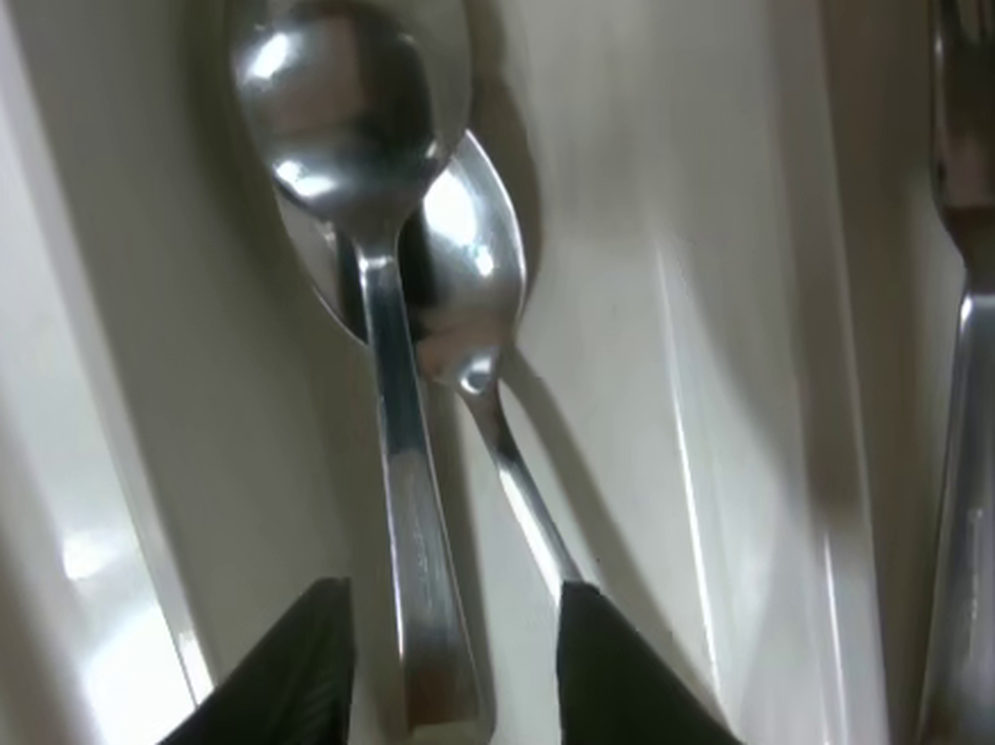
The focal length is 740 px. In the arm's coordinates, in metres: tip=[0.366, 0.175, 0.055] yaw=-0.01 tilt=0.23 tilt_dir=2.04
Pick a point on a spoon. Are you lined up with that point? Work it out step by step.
Spoon: at (332, 89)
Spot straight below the gripper: (480, 451)
Error right in the image: about -0.022 m
Error up in the image: about 0.068 m
Image right, in the arm's axes = (cos(yaw), sin(yaw)) = (cos(-0.01), sin(-0.01)) = (1.000, -0.010)
Image up, in the arm's axes = (-sin(yaw), cos(yaw)) = (0.010, 1.000)
Move = error right * image right + error up * image up = -0.022 * (1.000, -0.010) + 0.068 * (0.010, 1.000) = (-0.021, 0.068) m
New position = tip + move = (0.366, 0.175) + (-0.021, 0.068) = (0.345, 0.243) m
Length of the move = sqrt((-0.021)^2 + 0.068^2) = 0.071 m
Lined up (within 0.02 m)? 0.071 >= 0.02, so no
